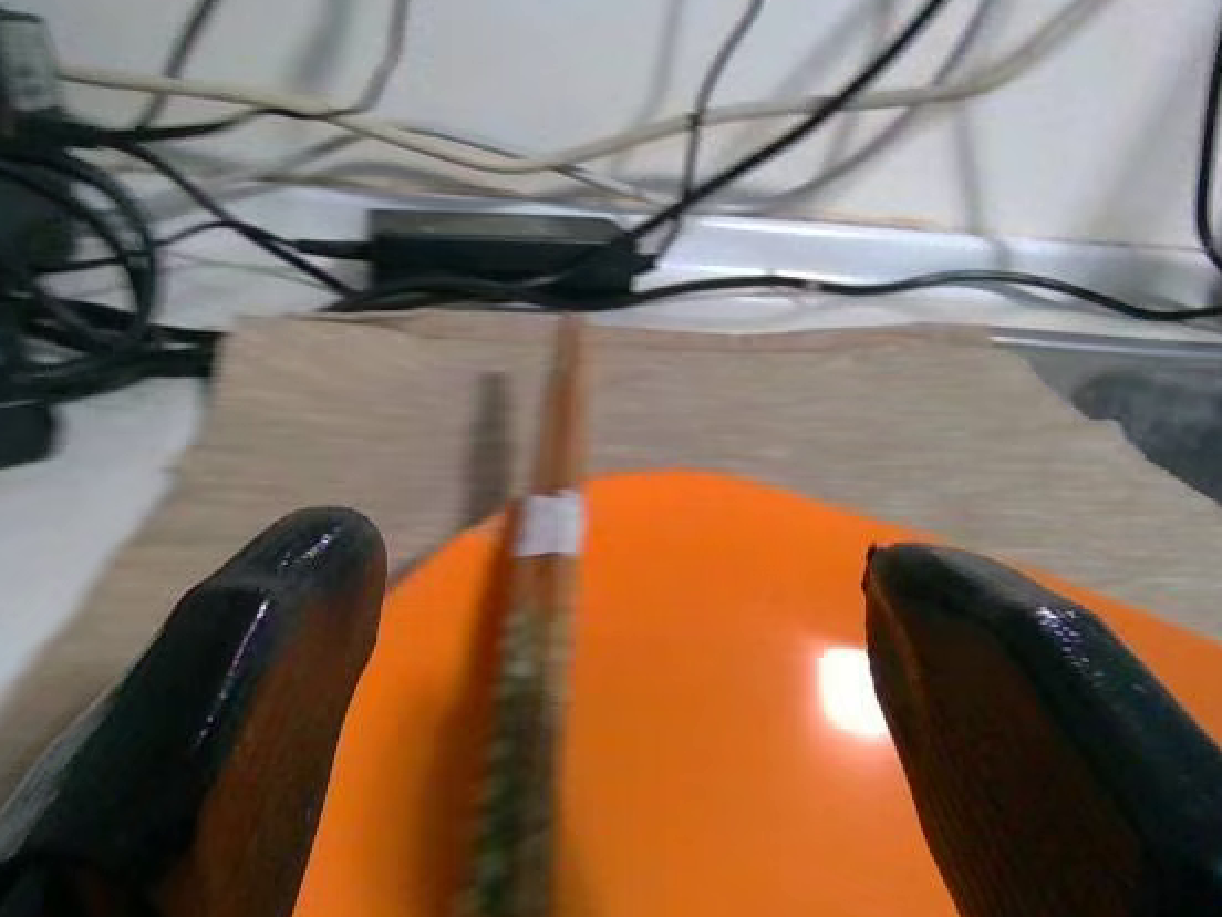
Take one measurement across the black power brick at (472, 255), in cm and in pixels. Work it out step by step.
Physical size ≈ 14.2 cm
Opposite edges: (368, 251), (647, 263)
Size in pixels = √((647 - 368)² + (263 - 251)²) = 279 px
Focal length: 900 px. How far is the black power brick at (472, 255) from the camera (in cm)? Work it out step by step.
Distance = focal length · physical size / size in pixels = 900 · 14.2 / 279 = 45.8 cm
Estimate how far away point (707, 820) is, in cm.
15.9
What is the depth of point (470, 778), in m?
0.159
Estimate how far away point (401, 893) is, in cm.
13.9
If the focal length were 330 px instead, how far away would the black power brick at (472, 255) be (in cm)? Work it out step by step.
Distance = focal length · physical size / size in pixels = 330 · 14.2 / 279 = 16.8 cm
